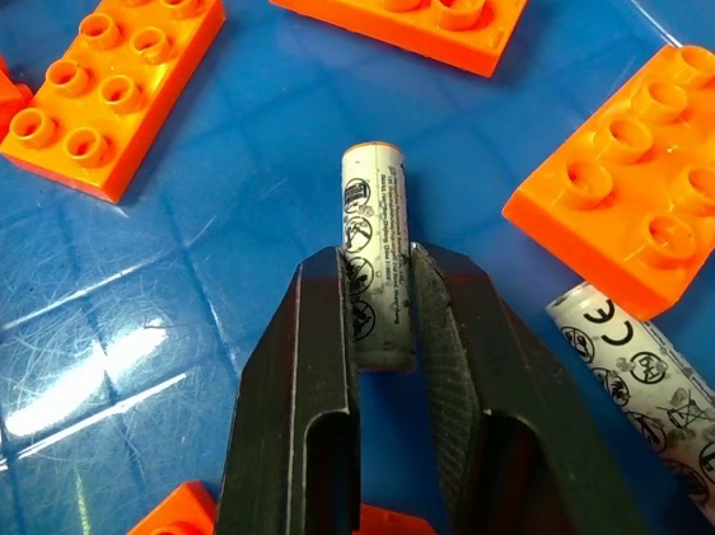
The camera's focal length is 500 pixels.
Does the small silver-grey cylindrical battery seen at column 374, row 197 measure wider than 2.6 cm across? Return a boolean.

false

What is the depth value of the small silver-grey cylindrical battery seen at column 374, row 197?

10.2 cm

